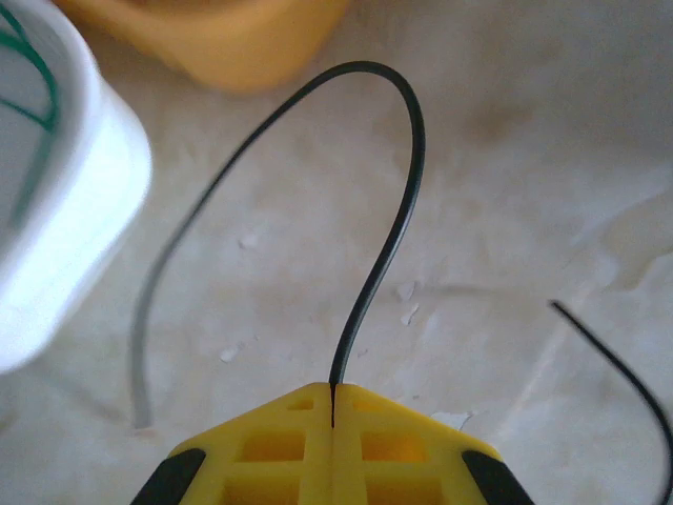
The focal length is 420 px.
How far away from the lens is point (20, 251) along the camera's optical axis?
129 millimetres

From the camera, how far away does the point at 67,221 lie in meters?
0.140

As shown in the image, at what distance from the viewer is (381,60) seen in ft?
0.635

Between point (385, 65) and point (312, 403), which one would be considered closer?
point (312, 403)

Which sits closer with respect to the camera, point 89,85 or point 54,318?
point 89,85

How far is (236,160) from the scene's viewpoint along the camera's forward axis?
194 millimetres

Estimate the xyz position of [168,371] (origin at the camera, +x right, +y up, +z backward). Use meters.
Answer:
(-0.072, -0.052, -0.184)

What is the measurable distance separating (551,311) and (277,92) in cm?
15.7

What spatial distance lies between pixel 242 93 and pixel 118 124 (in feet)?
0.212

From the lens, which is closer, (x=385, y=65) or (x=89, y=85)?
(x=89, y=85)

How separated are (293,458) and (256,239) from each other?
126 millimetres

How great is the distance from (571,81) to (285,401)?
7.38 inches

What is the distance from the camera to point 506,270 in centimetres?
17.4

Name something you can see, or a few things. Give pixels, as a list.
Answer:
- black cable (411, 190)

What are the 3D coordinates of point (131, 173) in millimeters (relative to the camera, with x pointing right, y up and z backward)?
(-82, 34, -170)

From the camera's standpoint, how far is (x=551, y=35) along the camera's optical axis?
0.611 feet

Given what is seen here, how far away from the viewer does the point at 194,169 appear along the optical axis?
196 millimetres

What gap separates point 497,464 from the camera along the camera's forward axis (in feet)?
0.199
